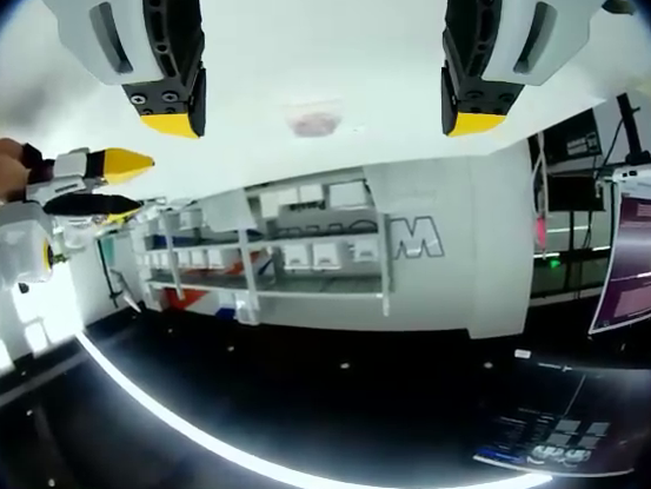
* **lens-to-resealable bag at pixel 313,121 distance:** 0.38 m.
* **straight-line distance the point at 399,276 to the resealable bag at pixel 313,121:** 2.75 m.
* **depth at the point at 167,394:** 2.30 m.
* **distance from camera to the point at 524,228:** 2.03 m.
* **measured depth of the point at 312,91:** 0.28 m.
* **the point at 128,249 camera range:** 4.08 m.
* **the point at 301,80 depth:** 0.25 m.
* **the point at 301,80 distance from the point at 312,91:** 0.04 m.
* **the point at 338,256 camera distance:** 2.37 m.
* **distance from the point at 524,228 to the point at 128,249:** 6.59 m.
